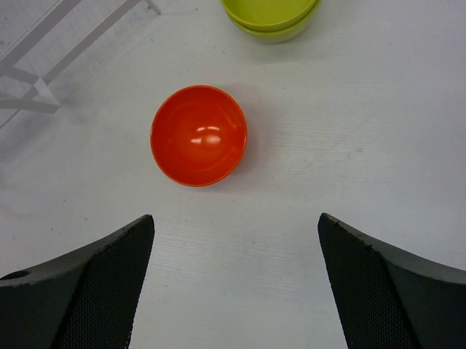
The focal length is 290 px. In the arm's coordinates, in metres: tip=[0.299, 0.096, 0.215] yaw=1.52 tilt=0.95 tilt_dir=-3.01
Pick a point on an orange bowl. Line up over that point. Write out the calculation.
Orange bowl: at (199, 129)
Spot straight below the gripper: (279, 202)
Error right in the picture: about -0.093 m
Error up in the picture: about 0.088 m
Picture right, in the arm's axes = (cos(yaw), sin(yaw)) = (cos(1.52), sin(1.52)) = (0.051, 0.999)
Picture up, in the arm's axes = (-sin(yaw), cos(yaw)) = (-0.999, 0.051)
Move = error right * picture right + error up * picture up = -0.093 * (0.051, 0.999) + 0.088 * (-0.999, 0.051) = (-0.093, -0.088) m
Goal = tip + move = (0.299, 0.096) + (-0.093, -0.088) = (0.206, 0.008) m
Length of the move = sqrt((-0.093)^2 + (-0.088)^2) = 0.128 m
Lined up before the move (within 0.02 m)? 0.128 >= 0.02, so no
